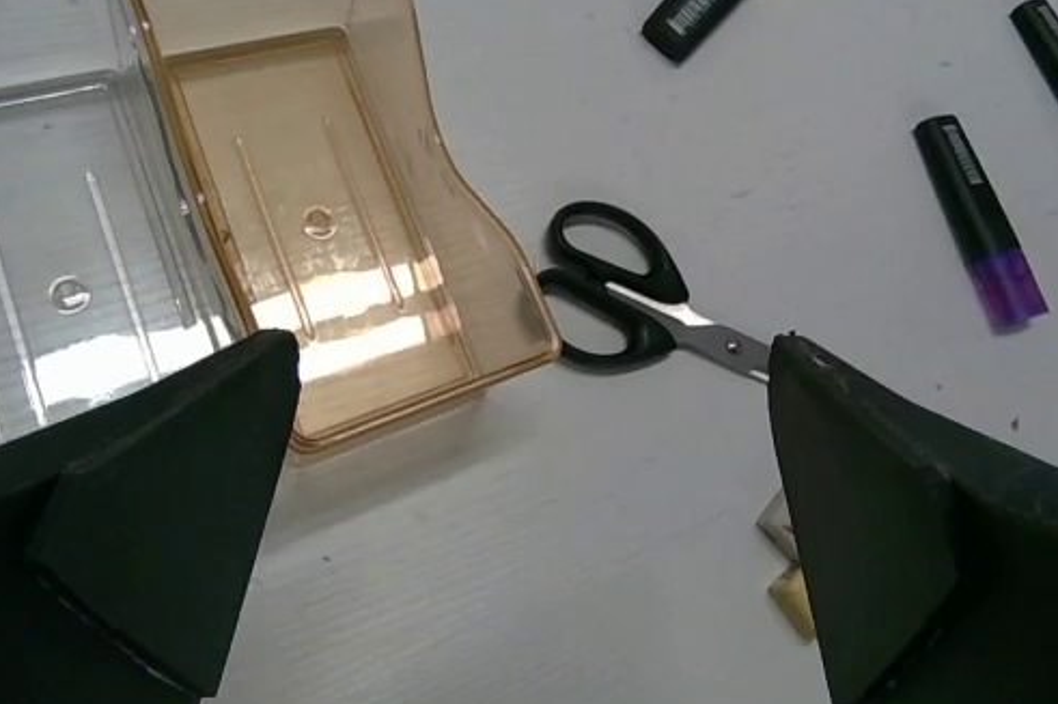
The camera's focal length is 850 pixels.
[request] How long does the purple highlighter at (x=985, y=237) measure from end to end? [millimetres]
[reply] approx. 105 millimeters
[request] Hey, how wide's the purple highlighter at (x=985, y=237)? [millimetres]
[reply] approx. 25 millimeters
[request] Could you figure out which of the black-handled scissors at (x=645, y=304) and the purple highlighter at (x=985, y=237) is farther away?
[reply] the purple highlighter
